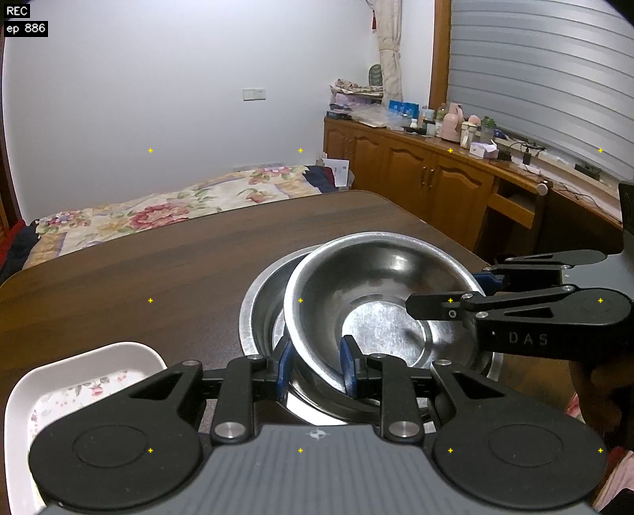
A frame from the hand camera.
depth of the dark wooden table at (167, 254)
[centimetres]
34 cm
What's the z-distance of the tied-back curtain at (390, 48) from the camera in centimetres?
170 cm
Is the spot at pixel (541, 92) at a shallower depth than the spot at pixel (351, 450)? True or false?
false
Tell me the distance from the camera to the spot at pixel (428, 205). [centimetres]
153 cm
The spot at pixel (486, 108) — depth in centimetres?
143 cm
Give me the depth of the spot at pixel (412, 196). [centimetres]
163 cm
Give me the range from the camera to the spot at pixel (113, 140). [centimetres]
153 cm
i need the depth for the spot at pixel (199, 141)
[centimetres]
189 cm
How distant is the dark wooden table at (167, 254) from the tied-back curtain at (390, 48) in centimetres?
230 cm
